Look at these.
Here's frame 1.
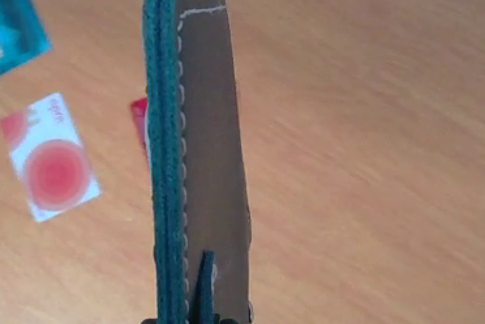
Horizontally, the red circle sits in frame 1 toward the left.
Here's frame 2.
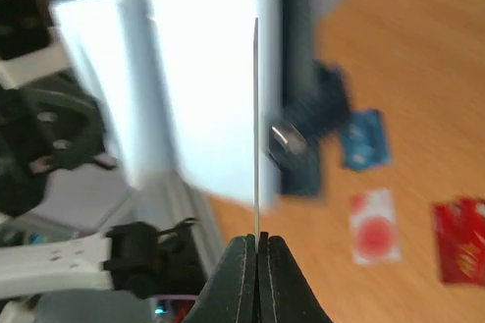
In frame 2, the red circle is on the right.
